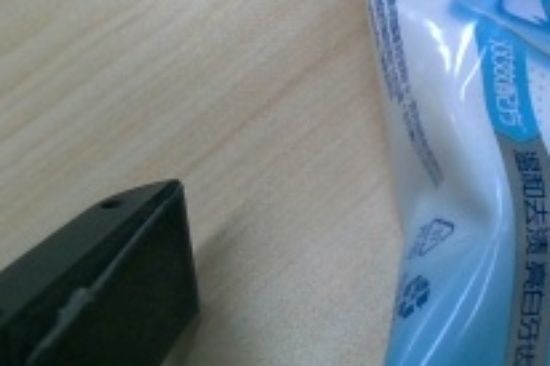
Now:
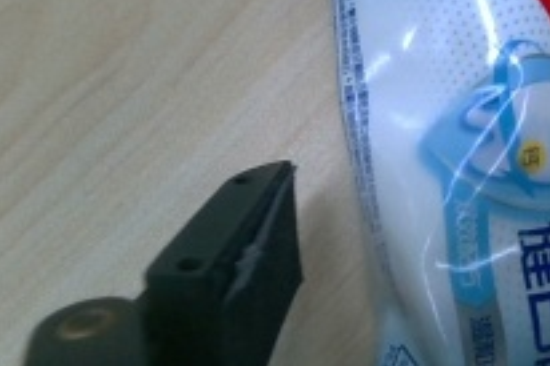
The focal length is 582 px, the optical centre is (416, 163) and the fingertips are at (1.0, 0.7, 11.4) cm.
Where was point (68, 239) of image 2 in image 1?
[72, 157]
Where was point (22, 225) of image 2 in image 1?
[27, 144]
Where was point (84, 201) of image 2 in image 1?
[95, 122]
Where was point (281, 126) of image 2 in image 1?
[307, 51]
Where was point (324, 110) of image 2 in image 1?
[351, 38]
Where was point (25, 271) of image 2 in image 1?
[21, 187]
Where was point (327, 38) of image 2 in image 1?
out of view
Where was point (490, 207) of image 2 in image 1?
[527, 51]
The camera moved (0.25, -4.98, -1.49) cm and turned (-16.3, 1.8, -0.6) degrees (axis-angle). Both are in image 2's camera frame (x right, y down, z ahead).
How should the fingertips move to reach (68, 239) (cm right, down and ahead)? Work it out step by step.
Match in image 1: (72, 157)
Lens distortion: small
Without the rotation = (72, 157) rotated by (16.3, -1.8, 0.6) degrees = (31, -20)
Parallax in y = -20 - 239 = -259 px
Pixels from centre = -20 - 163 = -183 px
Depth = (focal length * move down - pixels from centre * move ahead) / parallax = (582 * (-4.98) - (-183) * (-1.49)) / (-259) = (-2898.36 - 272.67) / (-259) = -3171.03 / (-259) = 12.2 cm
Right of the camera = (x - centre x) * depth / focal length = (68 - 416) * 12.2 / 582 = -7.3 cm
Down from the camera = (y - centre y) * depth / focal length = (239 - 163) * 12.2 / 582 = 1.6 cm
Offset = (right, down, depth) - fingertips = (-7.3, 1.6, 12.2) - (1.0, 0.7, 11.4) = (-8.3, 0.9, 0.8) cm
Would the fingertips close on that exact spot? no
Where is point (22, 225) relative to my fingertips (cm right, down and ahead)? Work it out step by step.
Match in image 1: (27, 144)
Lens distortion: small
Without the rotation = (27, 144) rotated by (16.3, -1.8, 0.6) degrees = (-21, -35)
Parallax in y = -35 - 225 = -260 px
Pixels from centre = -35 - 163 = -198 px
Depth = (focal length * move down - pixels from centre * move ahead) / parallax = (582 * (-4.98) - (-198) * (-1.49)) / (-260) = (-2898.36 - 295.02) / (-260) = -3193.38 / (-260) = 12.3 cm
Right of the camera = (x - centre x) * depth / focal length = (22 - 416) * 12.3 / 582 = -8.3 cm
Down from the camera = (y - centre y) * depth / focal length = (225 - 163) * 12.3 / 582 = 1.3 cm
Offset = (right, down, depth) - fingertips = (-8.3, 1.3, 12.3) - (1.0, 0.7, 11.4) = (-9.3, 0.6, 0.9) cm
Would the fingertips close on that exact spot? no
